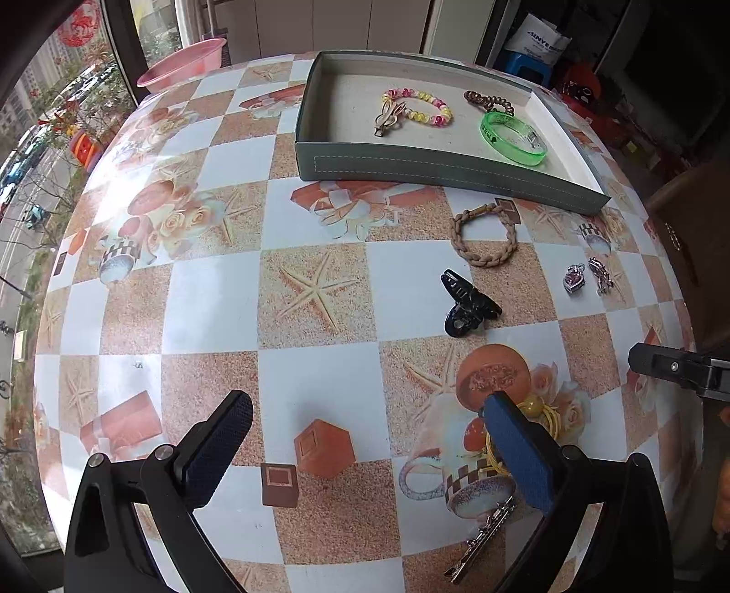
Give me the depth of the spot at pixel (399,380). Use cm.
14.7
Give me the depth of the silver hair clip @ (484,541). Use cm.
11.4
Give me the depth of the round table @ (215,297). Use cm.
15.3
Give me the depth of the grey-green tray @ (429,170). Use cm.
18.0
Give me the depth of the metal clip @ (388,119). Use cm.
21.4
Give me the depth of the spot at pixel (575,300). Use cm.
17.6
